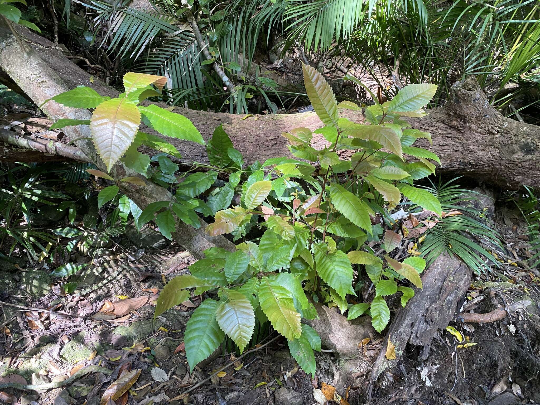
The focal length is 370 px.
1. Judging from the image, how far is the curled dry leaf seen at (126, 305) from the dead stick seen at (222, 369)? Answer in mm. Format: JSON
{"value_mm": 451}
2. How far does the camera sit from the mossy rock seen at (138, 330)? Answer in mm. Format: JSON
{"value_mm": 1193}
3. How far into the scene is the dead stick seen at (222, 369), counting from the camera? Answer in mm. Format: JSON
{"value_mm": 1043}
4. Depth of the curled dry leaf seen at (126, 305) from the viewer? Answer in mm. Format: JSON
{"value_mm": 1282}
5. Say the depth of pixel (391, 22). Answer in mm. Format: JSON
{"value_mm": 1649}
6. Pixel (126, 333) from the mossy rock seen at (138, 330), distance? Answer in mm. Format: JSON
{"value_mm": 37}
7. Which one is less deep in the scene, the exposed tree root seen at (425, 310) or the palm frond seen at (460, 229)? Format: JSON
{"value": "exposed tree root"}
